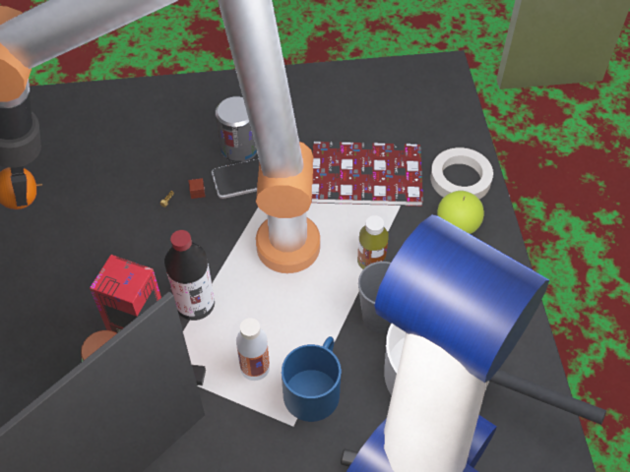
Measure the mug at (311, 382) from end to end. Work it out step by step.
Actual size ≈ 11.9 cm
Edges: (311, 344), (311, 421)
Size in pixels = 421 - 344 = 77 px
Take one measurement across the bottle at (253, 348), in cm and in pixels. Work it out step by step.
Actual size ≈ 4.6 cm
Edges: (237, 351), (267, 347)
Size in pixels = √((267 - 237)² + (351 - 347)²) = 30 px
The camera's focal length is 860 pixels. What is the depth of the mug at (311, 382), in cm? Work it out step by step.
Distance from the camera = focal length · actual size / size in pixels = 860 · 11.9 / 77 = 132.9 cm
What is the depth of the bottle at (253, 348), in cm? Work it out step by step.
Distance from the camera = focal length · actual size / size in pixels = 860 · 4.6 / 30 = 131.9 cm
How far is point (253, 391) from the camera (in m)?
1.365
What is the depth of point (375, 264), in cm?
137.3
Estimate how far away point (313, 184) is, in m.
1.592
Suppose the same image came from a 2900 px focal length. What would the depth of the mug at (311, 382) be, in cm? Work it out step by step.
Distance from the camera = focal length · actual size / size in pixels = 2900 · 11.9 / 77 = 448.2 cm
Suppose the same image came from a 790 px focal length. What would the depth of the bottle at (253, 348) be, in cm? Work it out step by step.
Distance from the camera = focal length · actual size / size in pixels = 790 · 4.6 / 30 = 121.1 cm
